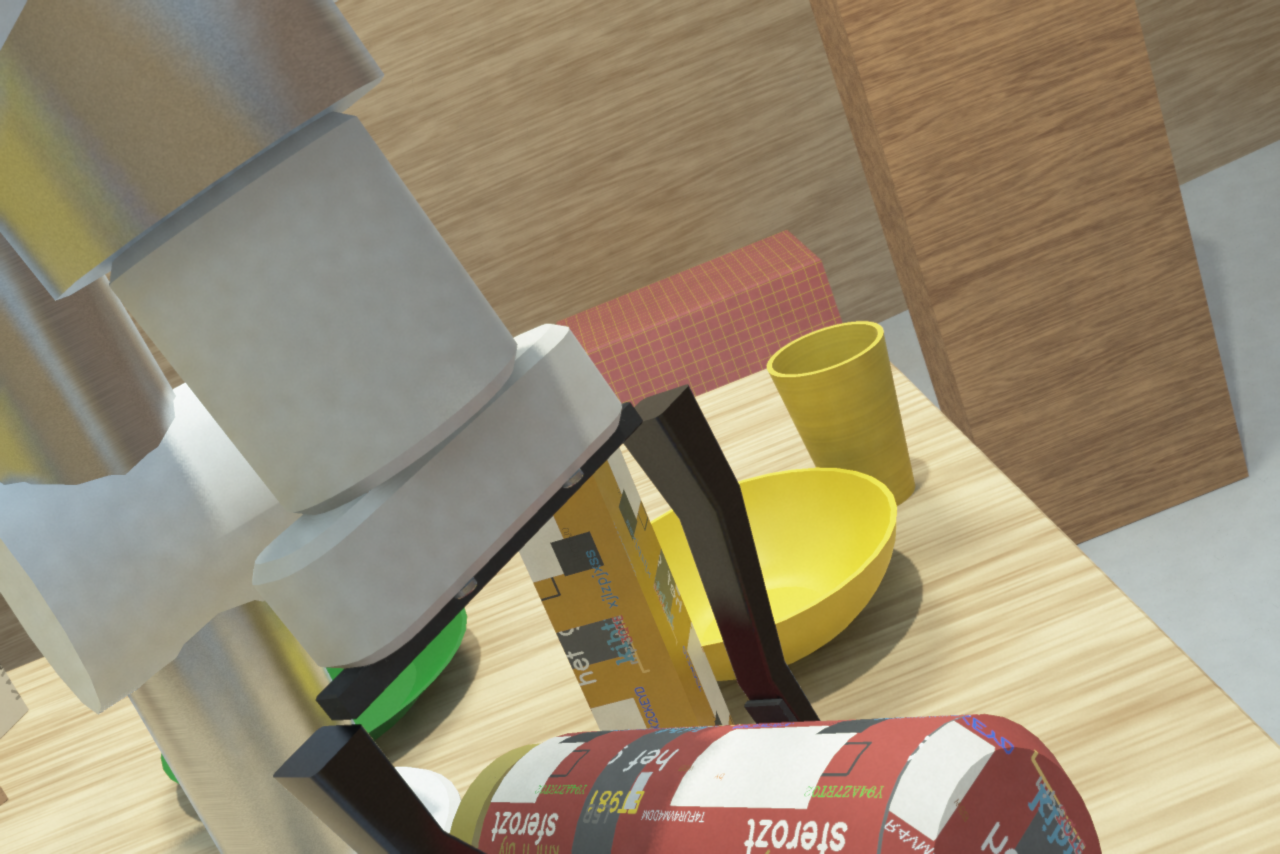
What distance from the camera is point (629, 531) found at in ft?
1.775

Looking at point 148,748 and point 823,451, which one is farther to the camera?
point 148,748

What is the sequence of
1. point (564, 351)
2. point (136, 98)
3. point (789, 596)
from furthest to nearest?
point (789, 596) > point (564, 351) > point (136, 98)

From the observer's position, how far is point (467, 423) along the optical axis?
10.39 inches

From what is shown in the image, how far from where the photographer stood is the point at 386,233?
247mm

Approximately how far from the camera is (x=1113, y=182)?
87.33 inches

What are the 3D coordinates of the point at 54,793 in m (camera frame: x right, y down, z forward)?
(-0.351, 0.220, 0.845)

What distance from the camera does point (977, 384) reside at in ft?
7.554

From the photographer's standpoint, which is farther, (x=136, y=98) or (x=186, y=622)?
(x=186, y=622)

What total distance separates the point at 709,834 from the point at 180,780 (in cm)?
36.6

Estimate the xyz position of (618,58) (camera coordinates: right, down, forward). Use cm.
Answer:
(-5.2, -89.4, 342.0)

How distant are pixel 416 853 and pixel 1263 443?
99.47 inches

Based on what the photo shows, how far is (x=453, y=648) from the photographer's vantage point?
770 mm

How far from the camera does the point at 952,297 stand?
2.249m

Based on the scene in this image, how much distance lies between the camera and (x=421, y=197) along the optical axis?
11.134 ft

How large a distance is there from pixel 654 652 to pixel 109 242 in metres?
0.349

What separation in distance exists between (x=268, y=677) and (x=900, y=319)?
3.319 m

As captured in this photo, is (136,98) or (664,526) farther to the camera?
(664,526)

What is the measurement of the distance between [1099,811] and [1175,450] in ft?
6.605

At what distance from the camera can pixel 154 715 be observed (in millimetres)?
547

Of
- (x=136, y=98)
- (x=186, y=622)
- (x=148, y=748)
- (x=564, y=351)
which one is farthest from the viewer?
(x=148, y=748)

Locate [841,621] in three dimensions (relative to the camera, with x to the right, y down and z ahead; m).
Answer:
(0.092, 0.089, 0.643)

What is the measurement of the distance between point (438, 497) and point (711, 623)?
48.9 cm
